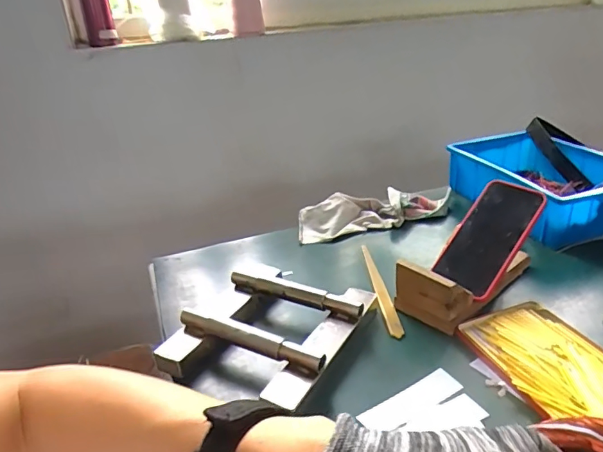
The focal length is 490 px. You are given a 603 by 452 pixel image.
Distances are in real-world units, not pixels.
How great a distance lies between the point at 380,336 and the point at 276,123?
0.898 metres

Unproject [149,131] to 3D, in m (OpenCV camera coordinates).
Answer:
(-0.385, -0.240, 1.259)

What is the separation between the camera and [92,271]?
1.446 metres

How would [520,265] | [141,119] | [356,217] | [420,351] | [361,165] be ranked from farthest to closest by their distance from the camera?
[361,165], [141,119], [356,217], [520,265], [420,351]

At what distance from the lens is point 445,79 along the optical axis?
130.1 cm

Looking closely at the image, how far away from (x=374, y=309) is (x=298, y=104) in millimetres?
833

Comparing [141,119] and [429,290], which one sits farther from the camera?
[141,119]

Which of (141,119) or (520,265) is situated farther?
(141,119)

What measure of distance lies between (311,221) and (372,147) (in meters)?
0.609

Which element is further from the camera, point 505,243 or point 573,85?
point 573,85

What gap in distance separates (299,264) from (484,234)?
264mm

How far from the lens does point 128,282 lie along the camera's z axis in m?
1.432

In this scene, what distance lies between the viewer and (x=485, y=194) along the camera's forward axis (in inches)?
24.78

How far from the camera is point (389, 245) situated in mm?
758

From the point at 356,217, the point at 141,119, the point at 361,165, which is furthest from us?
the point at 361,165

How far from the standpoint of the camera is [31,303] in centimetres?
140.9

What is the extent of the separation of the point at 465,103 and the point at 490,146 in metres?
0.458

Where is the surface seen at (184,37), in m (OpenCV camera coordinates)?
(-0.232, -0.376, 0.980)

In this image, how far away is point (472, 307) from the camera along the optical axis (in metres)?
0.566

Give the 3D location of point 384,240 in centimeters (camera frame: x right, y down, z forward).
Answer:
(13.2, 2.3, 76.2)

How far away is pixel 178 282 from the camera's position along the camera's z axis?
0.679m

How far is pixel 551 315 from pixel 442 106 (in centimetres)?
87.7

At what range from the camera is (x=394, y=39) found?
1257 millimetres
